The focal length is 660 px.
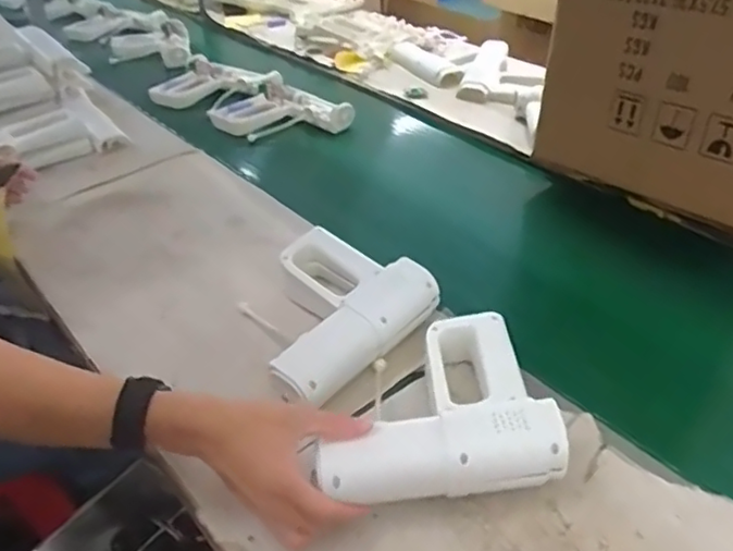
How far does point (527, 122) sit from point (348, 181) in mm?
384

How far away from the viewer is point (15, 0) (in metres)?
2.430

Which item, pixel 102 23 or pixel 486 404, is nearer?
pixel 486 404

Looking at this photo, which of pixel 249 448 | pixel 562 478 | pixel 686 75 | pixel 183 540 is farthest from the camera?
pixel 183 540

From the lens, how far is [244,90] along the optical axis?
1.368m

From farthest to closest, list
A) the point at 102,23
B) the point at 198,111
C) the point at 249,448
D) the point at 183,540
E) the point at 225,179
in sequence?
the point at 102,23, the point at 198,111, the point at 183,540, the point at 225,179, the point at 249,448

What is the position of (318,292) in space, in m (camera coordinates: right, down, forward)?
(-0.059, 0.021, 0.804)

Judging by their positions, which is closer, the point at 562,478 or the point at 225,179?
the point at 562,478

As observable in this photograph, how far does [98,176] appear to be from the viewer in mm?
1134

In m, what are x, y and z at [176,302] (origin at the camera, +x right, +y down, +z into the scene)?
(-0.246, 0.035, 0.856)

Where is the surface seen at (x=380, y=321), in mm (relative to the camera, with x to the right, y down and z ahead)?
(14, 49, 693)

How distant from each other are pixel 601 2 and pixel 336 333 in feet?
1.865

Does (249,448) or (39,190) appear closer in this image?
(249,448)

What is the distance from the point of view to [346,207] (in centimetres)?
139.8

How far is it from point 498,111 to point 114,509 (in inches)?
40.48

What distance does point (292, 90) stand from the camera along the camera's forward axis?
4.386 ft

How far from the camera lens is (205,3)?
2.027 m

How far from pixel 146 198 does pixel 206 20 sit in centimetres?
124.1

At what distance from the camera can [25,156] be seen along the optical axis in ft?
3.775

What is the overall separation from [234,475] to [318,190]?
919mm

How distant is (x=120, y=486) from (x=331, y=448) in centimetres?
61.8

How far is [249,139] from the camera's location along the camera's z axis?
4.071 ft

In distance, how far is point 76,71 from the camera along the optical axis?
4.301 ft
